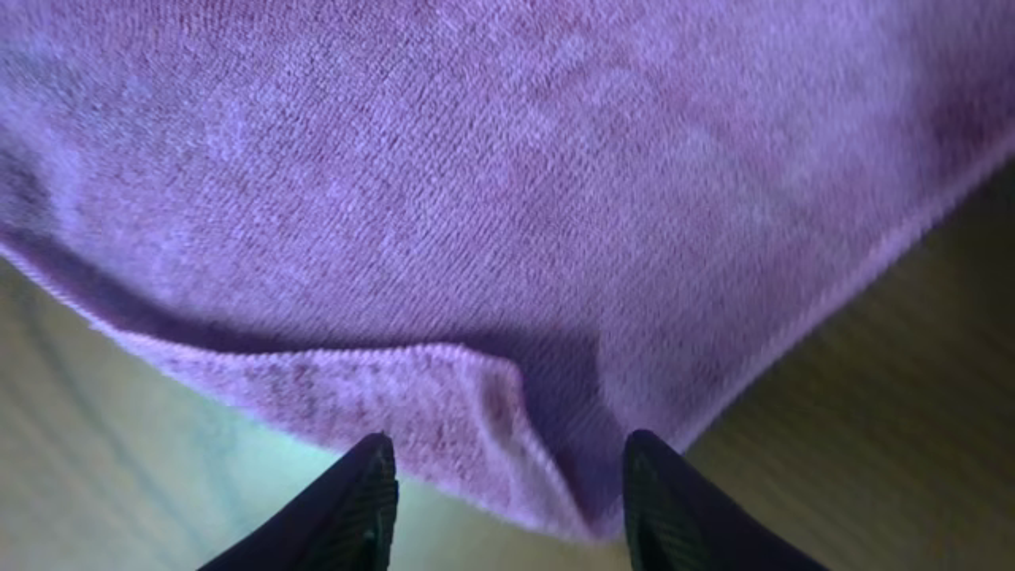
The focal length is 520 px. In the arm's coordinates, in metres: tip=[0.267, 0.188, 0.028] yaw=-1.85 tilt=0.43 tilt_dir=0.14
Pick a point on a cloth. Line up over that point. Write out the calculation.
Cloth: pixel (467, 227)
Where the gripper would land: (532, 410)
Error right in the image ≈ -0.018 m
Error up in the image ≈ 0.048 m
Image right, in the arm's axes = (cos(yaw), sin(yaw)) = (cos(-1.85), sin(-1.85)) = (-0.276, -0.961)
Image up, in the arm's axes = (-sin(yaw), cos(yaw)) = (0.961, -0.276)
Move = error right * image right + error up * image up = -0.018 * (-0.276, -0.961) + 0.048 * (0.961, -0.276) = (0.051, 0.004) m
New position = tip + move = (0.267, 0.188) + (0.051, 0.004) = (0.318, 0.192) m
Distance to move = sqrt(0.051^2 + 0.004^2) = 0.051 m
Lined up before the move (within 0.02 m)? 0.051 >= 0.02, so no
